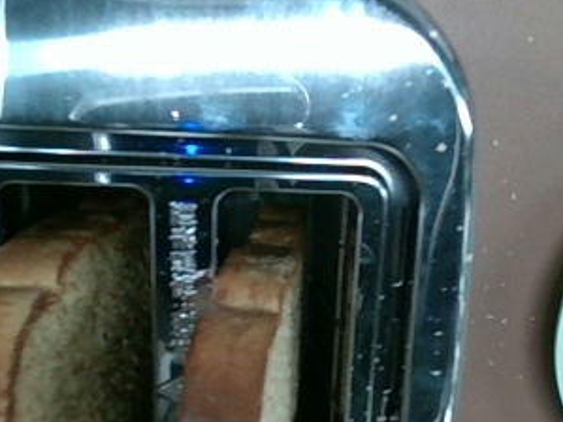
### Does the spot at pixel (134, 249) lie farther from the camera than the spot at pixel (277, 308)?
Yes.

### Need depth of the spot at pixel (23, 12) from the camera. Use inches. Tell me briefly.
6.7 inches from the camera.

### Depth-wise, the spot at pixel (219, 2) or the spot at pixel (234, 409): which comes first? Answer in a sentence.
The spot at pixel (234, 409) sits closer.

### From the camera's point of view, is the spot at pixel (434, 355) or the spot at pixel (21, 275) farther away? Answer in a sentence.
The spot at pixel (434, 355) is the farther one.

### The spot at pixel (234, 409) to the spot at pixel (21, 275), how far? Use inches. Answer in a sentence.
It comes to 2.2 inches.

